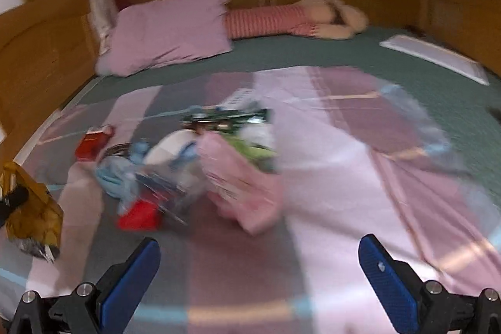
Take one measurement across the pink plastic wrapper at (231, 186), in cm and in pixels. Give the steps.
Actual span ~ 6.4 cm
Edge pixels: (217, 207), (249, 162)
Apparent span = sqrt((249 - 217)**2 + (207 - 162)**2) = 55 px
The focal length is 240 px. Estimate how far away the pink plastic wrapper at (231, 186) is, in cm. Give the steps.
Depth = focal length * actual span / apparent span = 240 * 6.4 / 55 = 27.9 cm
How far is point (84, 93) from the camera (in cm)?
73.1
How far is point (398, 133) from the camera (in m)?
0.381
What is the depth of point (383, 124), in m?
0.404
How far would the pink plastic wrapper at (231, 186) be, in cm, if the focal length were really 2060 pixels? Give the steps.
Depth = focal length * actual span / apparent span = 2060 * 6.4 / 55 = 239.7 cm
